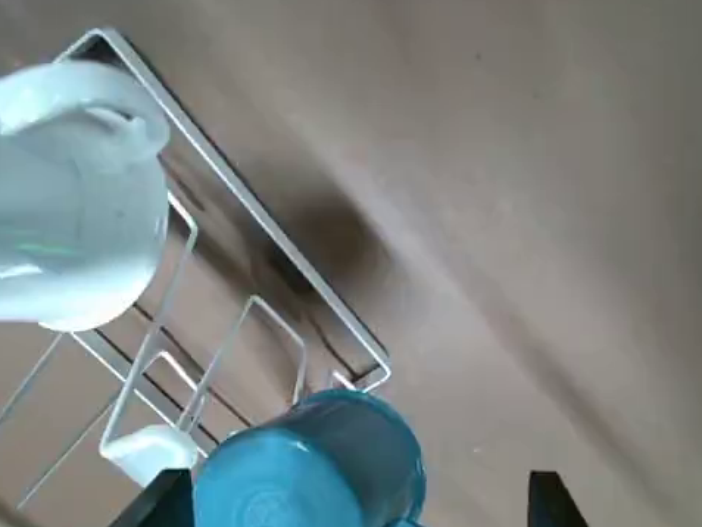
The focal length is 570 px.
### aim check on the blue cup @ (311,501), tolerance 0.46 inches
no

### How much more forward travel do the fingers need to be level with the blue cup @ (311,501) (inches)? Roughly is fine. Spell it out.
one inch

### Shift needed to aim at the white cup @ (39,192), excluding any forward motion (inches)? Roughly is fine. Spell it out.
three inches to the left / three inches up

